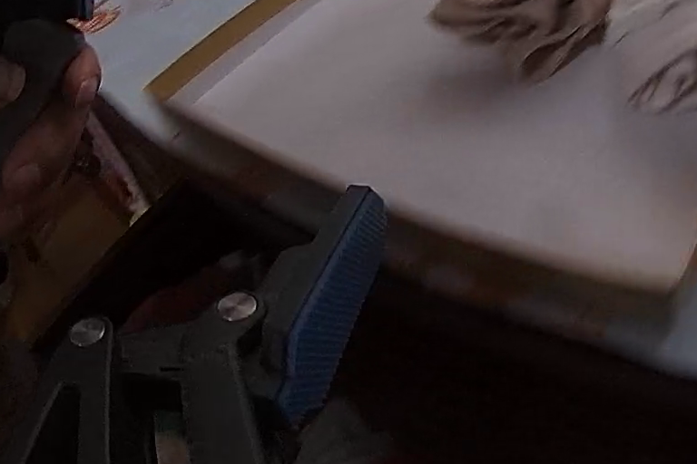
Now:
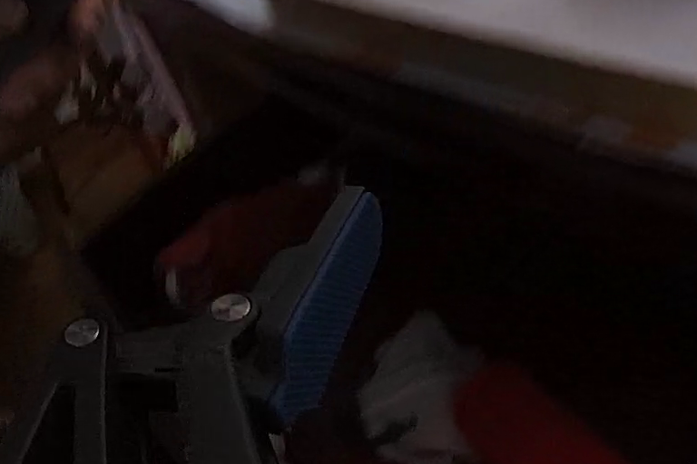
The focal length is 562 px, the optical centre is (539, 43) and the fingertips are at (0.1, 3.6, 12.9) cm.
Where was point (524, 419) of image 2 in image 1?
out of view
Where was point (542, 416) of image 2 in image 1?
out of view
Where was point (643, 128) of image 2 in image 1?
[481, 283]
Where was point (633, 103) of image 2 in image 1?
[471, 255]
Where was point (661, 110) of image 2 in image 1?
[498, 264]
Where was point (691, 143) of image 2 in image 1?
[529, 300]
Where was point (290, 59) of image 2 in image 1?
[185, 169]
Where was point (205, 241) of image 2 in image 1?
[152, 319]
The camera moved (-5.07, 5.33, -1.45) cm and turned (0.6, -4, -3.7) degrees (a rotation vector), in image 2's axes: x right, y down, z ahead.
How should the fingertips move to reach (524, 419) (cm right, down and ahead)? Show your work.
Match in image 1: out of view, so can't triangulate
Estimated depth ≈ 22.2 cm
Right of the camera ≈ -0.7 cm
Down from the camera ≈ 17.8 cm
From the fingertips = (right, down, depth) - fingertips = (-0.7, 17.8, 22.2) - (0.1, 3.6, 12.9) = (-0.8, 14.2, 9.3) cm
Between the fingers? no
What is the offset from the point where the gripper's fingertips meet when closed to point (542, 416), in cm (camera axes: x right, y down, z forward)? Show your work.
Match in image 1: out of view, so can't triangulate
Estimated depth ≈ 21.9 cm
Right of the camera ≈ 0.1 cm
Down from the camera ≈ 17.4 cm
From the fingertips = (right, down, depth) - fingertips = (0.1, 17.4, 21.9) - (0.1, 3.6, 12.9) = (0.0, 13.8, 9.0) cm
Between the fingers? no
